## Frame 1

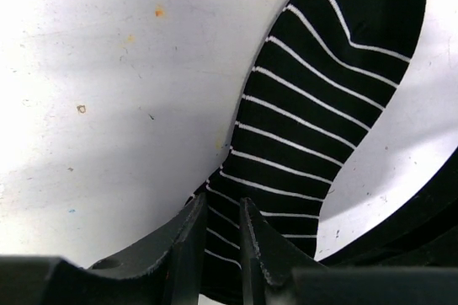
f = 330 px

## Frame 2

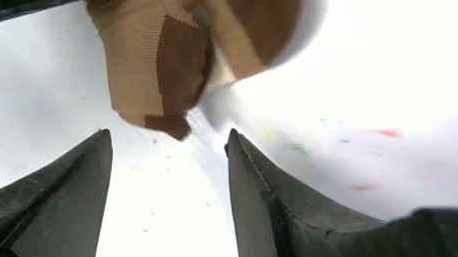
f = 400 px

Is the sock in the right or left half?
Left
